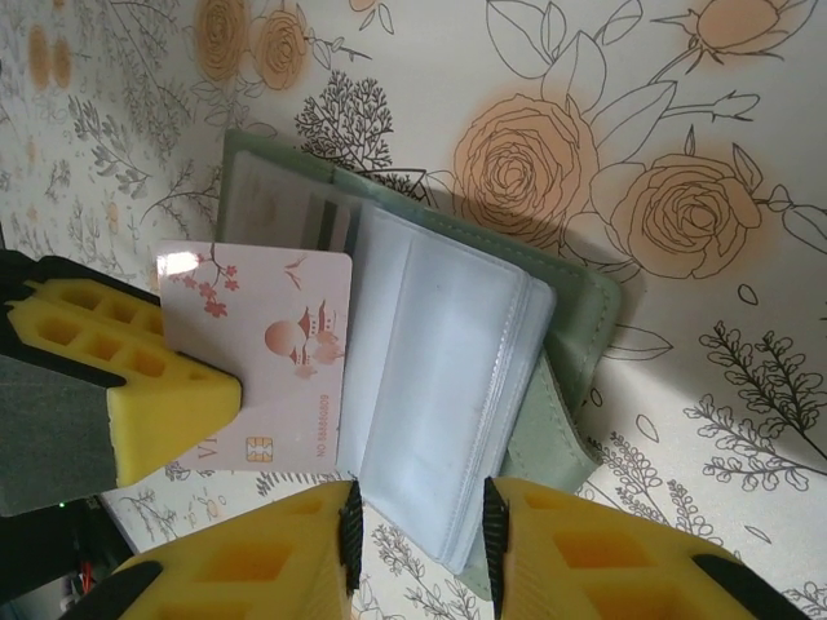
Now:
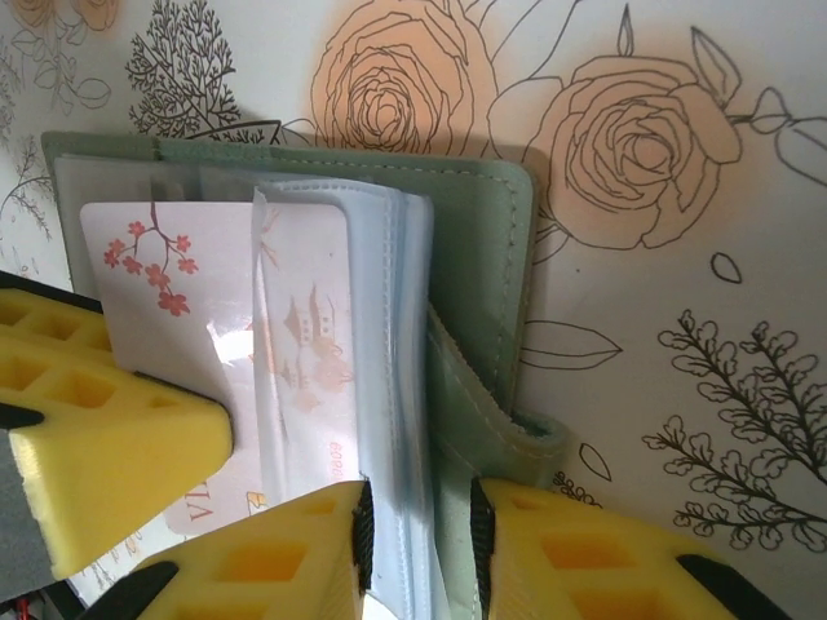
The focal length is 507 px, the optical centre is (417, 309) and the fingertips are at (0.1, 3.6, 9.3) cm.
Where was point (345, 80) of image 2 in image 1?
[484, 148]
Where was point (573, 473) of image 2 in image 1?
[630, 436]
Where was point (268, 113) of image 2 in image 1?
[416, 163]
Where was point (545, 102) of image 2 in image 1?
[632, 178]
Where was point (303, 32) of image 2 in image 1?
[454, 112]
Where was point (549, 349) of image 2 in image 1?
[621, 345]
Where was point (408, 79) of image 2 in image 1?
[533, 152]
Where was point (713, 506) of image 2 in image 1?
[731, 460]
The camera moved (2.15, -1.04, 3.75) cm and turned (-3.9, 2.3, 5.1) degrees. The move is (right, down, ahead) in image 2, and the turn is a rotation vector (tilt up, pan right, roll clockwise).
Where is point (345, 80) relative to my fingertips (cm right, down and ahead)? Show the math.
In image 1: (484, 148)
Lens distortion: small
Corrected for the turn = (484, 148) rotated by (3.9, -2.3, -5.1) degrees = (448, 105)
Parallax in x = 448 - 345 = 103 px
Pixels from centre = 448 - 417 = 31 px
Depth = (focal length * move right - pixels from centre * move ahead) / parallax = (507 * 2.15 - 31 * 3.75) / 103 = (1090.05 - 116.25) / 103 = 973.8 / 103 = 9.5 cm
Right of the camera = (x - centre x) * depth / focal length = (345 - 417) * 9.5 / 507 = -1.3 cm
Down from the camera = (y - centre y) * depth / focal length = (80 - 309) * 9.5 / 507 = -4.3 cm
Offset = (right, down, depth) - fingertips = (-1.3, -4.3, 9.5) - (0.1, 3.6, 9.3) = (-1.4, -7.9, 0.2) cm
Between the fingers? no
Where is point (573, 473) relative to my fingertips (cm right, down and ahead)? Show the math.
In image 1: (630, 436)
Lens distortion: small
Corrected for the turn = (630, 436) rotated by (3.9, -2.3, -5.1) degrees = (612, 380)
Parallax in y = 380 - 473 = -93 px
Pixels from centre = 380 - 309 = 71 px
Depth = (focal length * move down - pixels from centre * move ahead) / parallax = (507 * (-1.04) - 71 * 3.75) / (-93) = (-527.28 - 266.25) / (-93) = -793.53 / (-93) = 8.5 cm
Right of the camera = (x - centre x) * depth / focal length = (573 - 417) * 8.5 / 507 = 2.6 cm
Down from the camera = (y - centre y) * depth / focal length = (473 - 309) * 8.5 / 507 = 2.7 cm
Offset = (right, down, depth) - fingertips = (2.6, 2.7, 8.5) - (0.1, 3.6, 9.3) = (2.5, -0.9, -0.8) cm
Between the fingers? maybe
